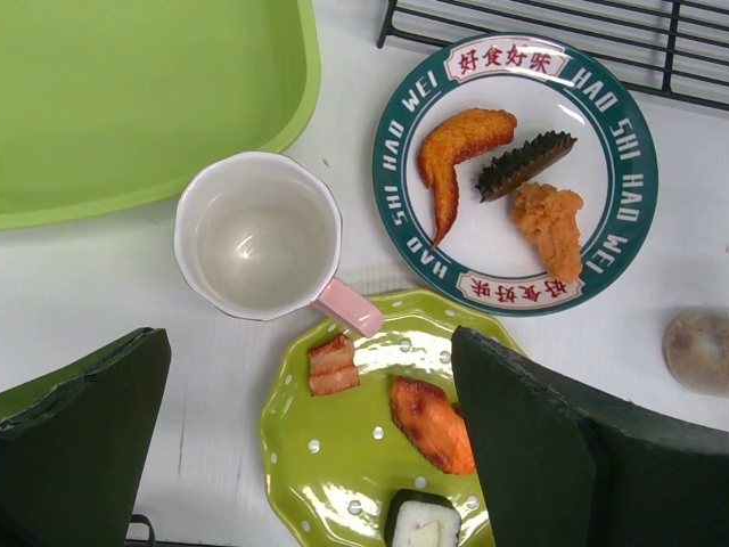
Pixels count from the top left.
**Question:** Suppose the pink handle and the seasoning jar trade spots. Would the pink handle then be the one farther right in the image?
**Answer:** Yes

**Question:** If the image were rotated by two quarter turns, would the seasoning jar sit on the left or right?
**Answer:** Left

